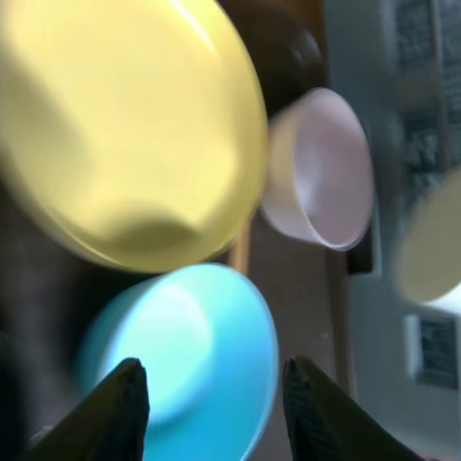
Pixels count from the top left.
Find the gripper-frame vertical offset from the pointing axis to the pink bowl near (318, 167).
4.0 centimeters down.
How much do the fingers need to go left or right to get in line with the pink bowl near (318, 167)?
9.6 centimeters to the right.
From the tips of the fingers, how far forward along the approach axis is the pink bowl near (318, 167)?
28.8 centimeters forward.
